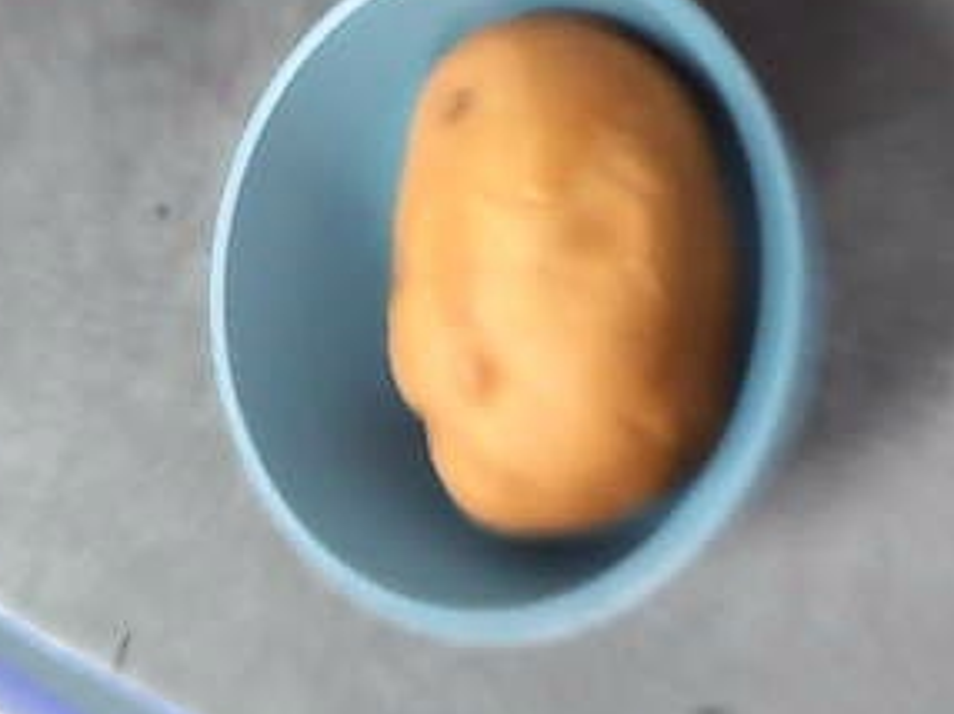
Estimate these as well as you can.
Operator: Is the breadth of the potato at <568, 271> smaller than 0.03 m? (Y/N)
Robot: N.
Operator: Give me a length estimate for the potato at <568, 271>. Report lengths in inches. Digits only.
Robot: 3.6
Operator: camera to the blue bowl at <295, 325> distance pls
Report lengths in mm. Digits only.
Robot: 295
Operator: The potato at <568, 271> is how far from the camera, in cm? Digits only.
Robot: 25.1
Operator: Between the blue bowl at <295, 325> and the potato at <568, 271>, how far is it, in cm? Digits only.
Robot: 7.2
